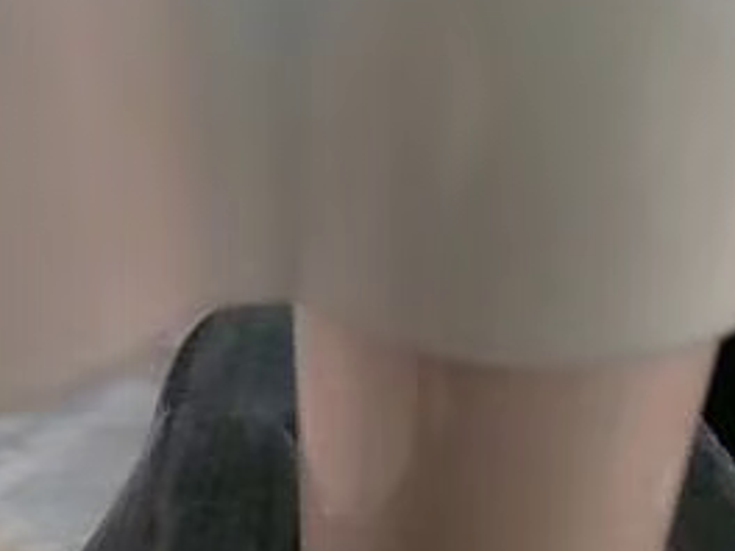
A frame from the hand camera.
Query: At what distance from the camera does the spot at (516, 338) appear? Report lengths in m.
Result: 0.062
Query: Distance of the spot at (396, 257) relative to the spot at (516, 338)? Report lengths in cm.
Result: 0.8
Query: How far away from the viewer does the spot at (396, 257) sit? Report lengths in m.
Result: 0.062
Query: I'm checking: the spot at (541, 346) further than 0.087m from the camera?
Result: Nope
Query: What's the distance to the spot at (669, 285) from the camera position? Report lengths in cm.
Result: 6.2
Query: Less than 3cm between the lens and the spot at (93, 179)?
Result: Nope
